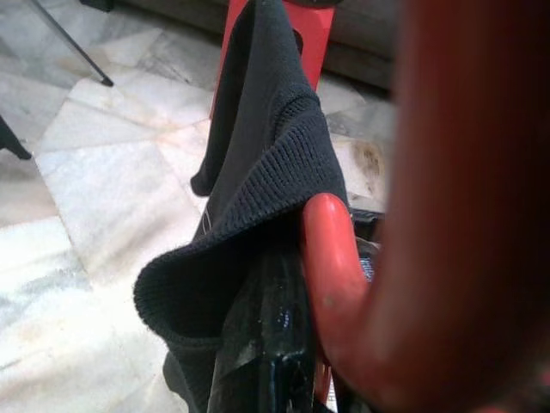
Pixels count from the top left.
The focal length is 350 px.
nearer the camera? the spot at pixel <393, 335> or the spot at pixel <143, 393>
(A) the spot at pixel <143, 393>
(B) the spot at pixel <393, 335>
B
I'm trying to tell which is farther from the camera, the spot at pixel <231, 325> or the spot at pixel <160, 119>.
(A) the spot at pixel <160, 119>
(B) the spot at pixel <231, 325>
A
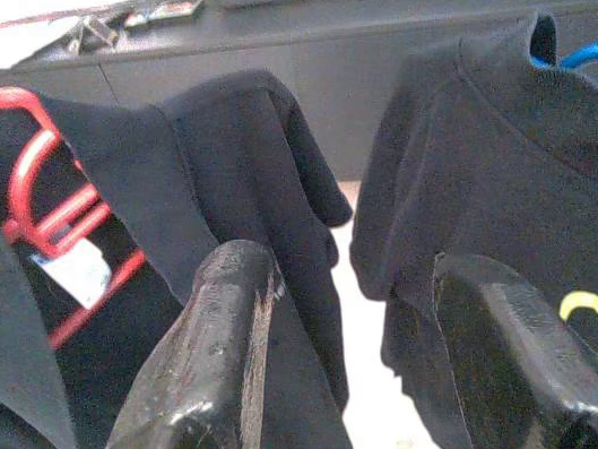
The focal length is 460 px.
nearer the camera? the spot at pixel <405, 224> or the spot at pixel <468, 416>
(A) the spot at pixel <405, 224>
(B) the spot at pixel <468, 416>
B
I'm trying to tell which is farther from the camera, the spot at pixel <444, 282> or the spot at pixel <10, 373>.
(A) the spot at pixel <444, 282>
(B) the spot at pixel <10, 373>
B
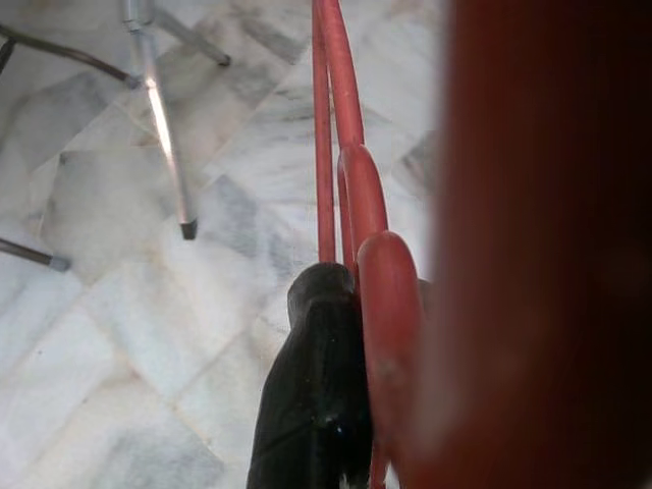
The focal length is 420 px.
nearer the camera? the spot at pixel <433, 64> or the spot at pixel <411, 358>
(A) the spot at pixel <411, 358>
(B) the spot at pixel <433, 64>
A
